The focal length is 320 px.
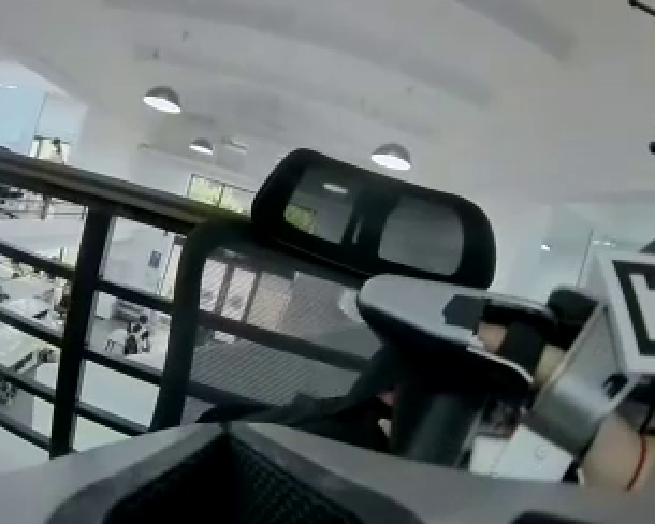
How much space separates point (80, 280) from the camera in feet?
1.79

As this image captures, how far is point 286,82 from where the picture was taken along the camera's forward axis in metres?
4.32

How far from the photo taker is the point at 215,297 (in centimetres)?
45.1

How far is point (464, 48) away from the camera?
10.705 feet

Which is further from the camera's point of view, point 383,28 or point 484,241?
point 383,28

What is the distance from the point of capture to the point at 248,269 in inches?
18.24

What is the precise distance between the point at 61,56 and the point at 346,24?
402.7 cm

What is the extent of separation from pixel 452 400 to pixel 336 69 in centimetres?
461.7

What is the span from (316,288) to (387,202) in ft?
0.56

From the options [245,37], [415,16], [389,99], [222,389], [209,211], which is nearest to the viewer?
[222,389]

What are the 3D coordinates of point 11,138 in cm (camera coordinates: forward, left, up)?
(304.0, 443.7, 190.5)

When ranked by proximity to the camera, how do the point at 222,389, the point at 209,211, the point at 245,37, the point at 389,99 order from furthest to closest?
the point at 389,99 > the point at 245,37 > the point at 209,211 > the point at 222,389

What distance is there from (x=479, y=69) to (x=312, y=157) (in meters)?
4.10

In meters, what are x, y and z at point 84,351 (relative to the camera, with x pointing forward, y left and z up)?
(0.570, 0.528, -0.210)

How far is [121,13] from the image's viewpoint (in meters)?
2.82

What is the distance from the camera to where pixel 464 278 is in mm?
480

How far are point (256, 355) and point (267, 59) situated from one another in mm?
4510

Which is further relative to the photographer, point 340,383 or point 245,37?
point 245,37

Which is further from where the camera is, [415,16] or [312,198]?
[415,16]

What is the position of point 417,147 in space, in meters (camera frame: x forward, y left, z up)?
(4.907, -1.403, 1.697)

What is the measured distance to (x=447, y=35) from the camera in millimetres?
3157

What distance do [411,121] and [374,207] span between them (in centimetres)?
479.8

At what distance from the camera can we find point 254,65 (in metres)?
4.02
